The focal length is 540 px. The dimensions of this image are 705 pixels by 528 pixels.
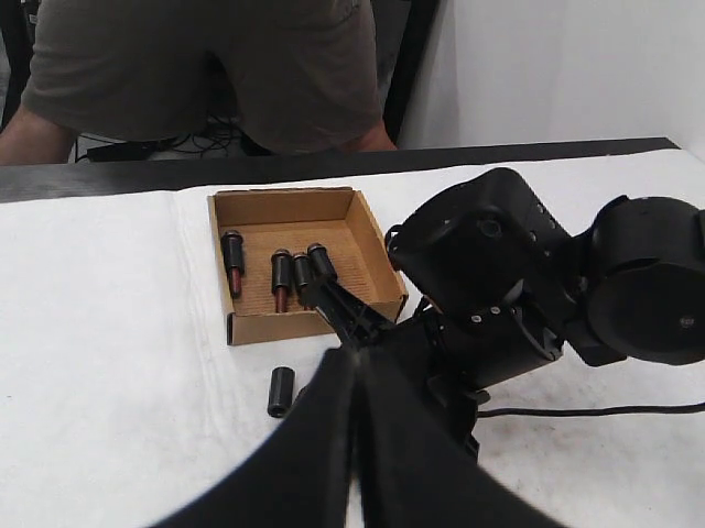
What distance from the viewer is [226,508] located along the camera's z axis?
0.200 ft

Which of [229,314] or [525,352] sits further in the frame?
[229,314]

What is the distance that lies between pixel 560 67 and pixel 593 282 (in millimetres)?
957

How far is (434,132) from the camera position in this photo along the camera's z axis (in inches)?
63.07

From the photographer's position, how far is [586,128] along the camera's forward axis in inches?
42.05

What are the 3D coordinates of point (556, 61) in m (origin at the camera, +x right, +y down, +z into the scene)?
(0.411, -0.364, 1.111)

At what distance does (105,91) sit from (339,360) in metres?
0.989

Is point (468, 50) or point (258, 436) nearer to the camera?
point (258, 436)

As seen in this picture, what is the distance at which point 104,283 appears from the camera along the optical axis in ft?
1.523

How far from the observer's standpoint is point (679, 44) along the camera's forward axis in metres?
0.867

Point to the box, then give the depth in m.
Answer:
(299, 323), 0.443 m

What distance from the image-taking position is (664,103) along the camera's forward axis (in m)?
0.909

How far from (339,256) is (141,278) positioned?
0.600ft

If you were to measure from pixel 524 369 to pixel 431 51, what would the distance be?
4.555 ft

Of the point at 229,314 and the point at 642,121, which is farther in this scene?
the point at 642,121

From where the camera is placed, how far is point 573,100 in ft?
3.573

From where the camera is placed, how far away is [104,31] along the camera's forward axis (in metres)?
0.863

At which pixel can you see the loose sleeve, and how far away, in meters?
[281, 389], 0.401 meters

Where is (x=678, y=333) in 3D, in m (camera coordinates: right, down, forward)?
(0.153, 0.044, 0.259)
